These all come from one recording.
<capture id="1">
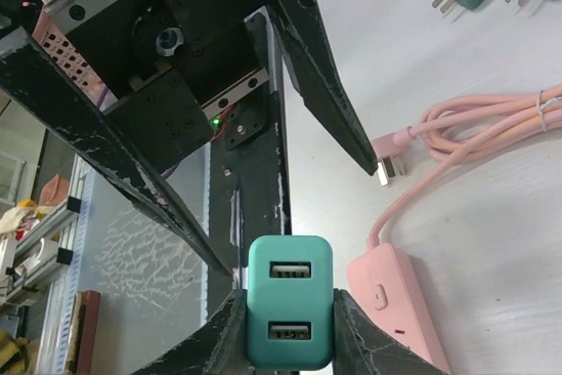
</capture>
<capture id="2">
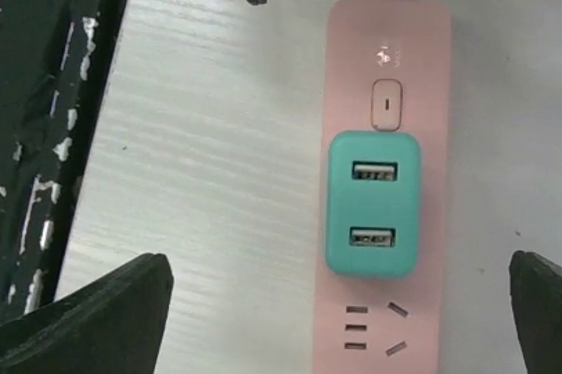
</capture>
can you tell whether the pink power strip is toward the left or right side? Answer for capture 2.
right
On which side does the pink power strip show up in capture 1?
right
